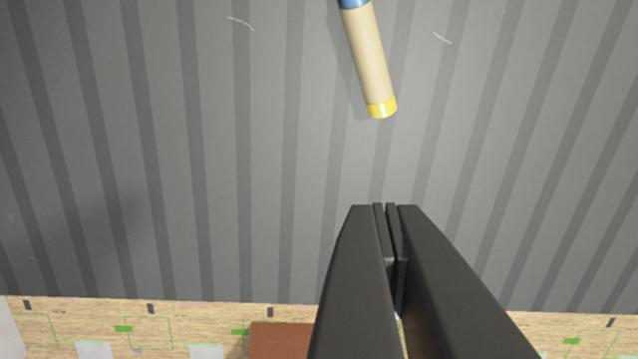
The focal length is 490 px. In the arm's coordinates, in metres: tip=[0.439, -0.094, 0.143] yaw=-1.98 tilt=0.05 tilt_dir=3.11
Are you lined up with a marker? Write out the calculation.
Marker: pixel (368, 57)
Where the gripper would land: (339, 24)
Error right in the image ≈ 0.015 m
Error up in the image ≈ -0.013 m
Image right, in the arm's axes = (cos(yaw), sin(yaw)) = (cos(-1.98), sin(-1.98)) = (-0.398, -0.917)
Image up, in the arm's axes = (-sin(yaw), cos(yaw)) = (0.917, -0.398)
Move = error right * image right + error up * image up = 0.015 * (-0.398, -0.917) + (-0.013) * (0.917, -0.398) = (-0.018, -0.009) m
New position = tip + move = (0.439, -0.094) + (-0.018, -0.009) = (0.421, -0.103) m
Distance to move = sqrt((-0.018)^2 + (-0.009)^2) = 0.02012 m
Lined up (within 0.02 m)? 0.02012 >= 0.02, so no
